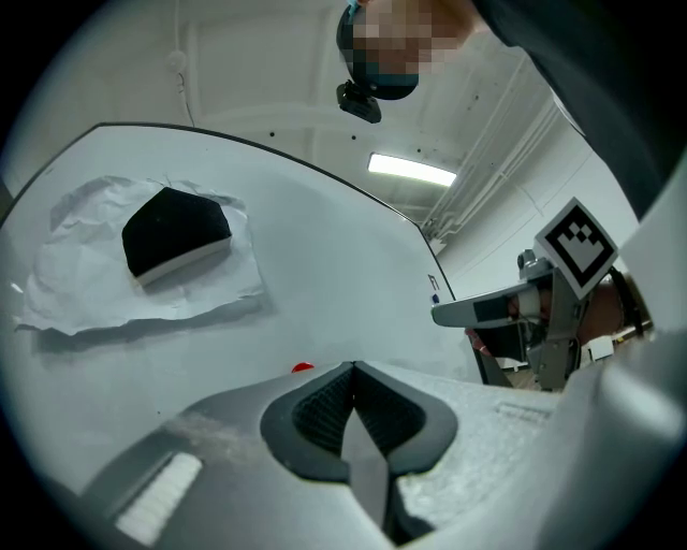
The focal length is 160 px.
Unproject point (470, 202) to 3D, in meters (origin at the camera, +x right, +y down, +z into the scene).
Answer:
(2.281, -1.427, 2.430)

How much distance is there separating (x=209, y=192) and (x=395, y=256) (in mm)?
405

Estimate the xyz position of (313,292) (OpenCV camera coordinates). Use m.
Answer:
(-0.046, 0.019, 0.214)

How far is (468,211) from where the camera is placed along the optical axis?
2337 millimetres

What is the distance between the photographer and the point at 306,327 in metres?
0.185

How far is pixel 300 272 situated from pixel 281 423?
190mm

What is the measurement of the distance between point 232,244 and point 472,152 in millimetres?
2941

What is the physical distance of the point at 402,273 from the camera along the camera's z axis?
391 millimetres

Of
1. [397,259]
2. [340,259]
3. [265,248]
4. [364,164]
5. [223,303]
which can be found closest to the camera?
[223,303]

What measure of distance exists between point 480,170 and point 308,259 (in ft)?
11.372

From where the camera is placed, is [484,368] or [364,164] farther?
[364,164]

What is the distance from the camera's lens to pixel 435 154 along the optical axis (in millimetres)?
2106

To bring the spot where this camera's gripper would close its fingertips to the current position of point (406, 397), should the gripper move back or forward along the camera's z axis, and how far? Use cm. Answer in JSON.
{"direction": "back", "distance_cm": 5.3}

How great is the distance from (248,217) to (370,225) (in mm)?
303

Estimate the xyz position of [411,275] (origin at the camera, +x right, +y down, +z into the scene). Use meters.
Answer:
(0.171, -0.009, 0.419)

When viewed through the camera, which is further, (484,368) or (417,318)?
(484,368)

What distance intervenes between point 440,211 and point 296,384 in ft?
11.291

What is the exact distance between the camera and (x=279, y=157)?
1.103ft

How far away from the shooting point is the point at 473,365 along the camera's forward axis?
42.0cm

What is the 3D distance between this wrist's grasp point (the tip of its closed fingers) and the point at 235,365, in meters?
0.116

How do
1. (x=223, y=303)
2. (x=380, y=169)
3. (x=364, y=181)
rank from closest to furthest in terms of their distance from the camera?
1. (x=223, y=303)
2. (x=380, y=169)
3. (x=364, y=181)

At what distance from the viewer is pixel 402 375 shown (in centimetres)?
8.0

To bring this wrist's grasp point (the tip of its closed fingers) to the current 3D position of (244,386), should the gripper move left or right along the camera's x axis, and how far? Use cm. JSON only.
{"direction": "left", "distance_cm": 10.3}

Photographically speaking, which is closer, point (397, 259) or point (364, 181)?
point (397, 259)

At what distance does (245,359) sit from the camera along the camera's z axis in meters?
0.130

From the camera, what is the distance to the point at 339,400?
84 mm

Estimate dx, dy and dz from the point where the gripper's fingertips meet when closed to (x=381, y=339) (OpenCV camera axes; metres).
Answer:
(0.045, 0.043, 0.133)
